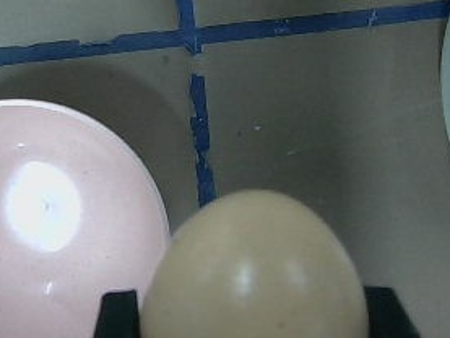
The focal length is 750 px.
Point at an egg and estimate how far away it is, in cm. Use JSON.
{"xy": [254, 316], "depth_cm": 13.5}
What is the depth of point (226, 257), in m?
0.143
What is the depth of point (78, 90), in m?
0.426
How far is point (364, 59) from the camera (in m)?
0.430
